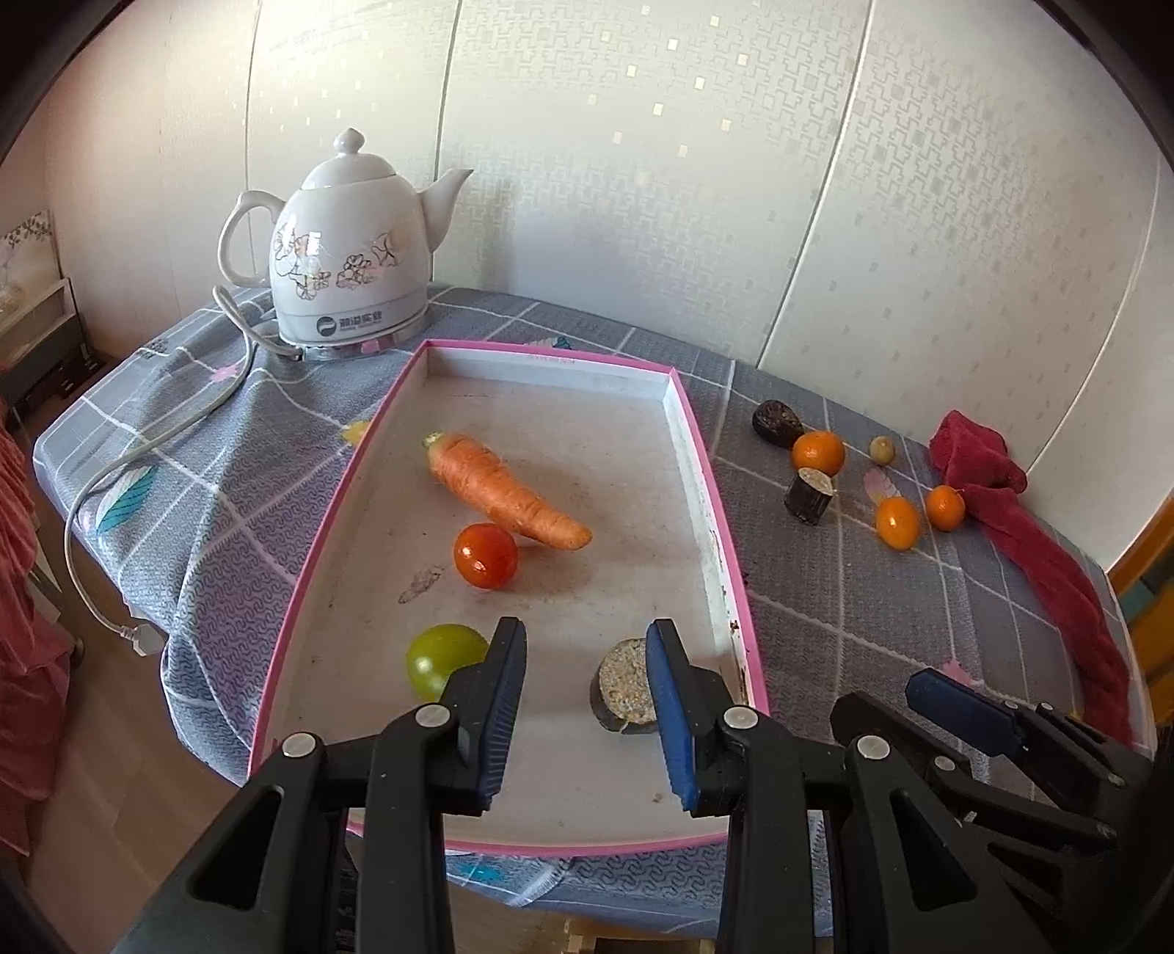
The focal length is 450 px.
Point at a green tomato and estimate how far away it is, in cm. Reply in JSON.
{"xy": [446, 647], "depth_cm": 14.9}
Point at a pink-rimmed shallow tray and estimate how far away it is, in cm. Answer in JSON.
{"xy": [601, 432], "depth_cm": 29.5}
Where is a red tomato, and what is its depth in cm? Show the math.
Pixel: (483, 551)
Edge pixels: (453, 556), (518, 556)
Size in pixels = 518 − 453 = 65 px
Real size ≈ 2.8 cm
Depth = focal length × real size / size in pixels = 450 × 2.8 / 65 = 19.4 cm
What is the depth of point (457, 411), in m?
0.289
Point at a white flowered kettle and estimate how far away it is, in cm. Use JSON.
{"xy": [356, 236], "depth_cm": 26.3}
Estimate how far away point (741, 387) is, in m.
0.379
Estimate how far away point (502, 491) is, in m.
0.215
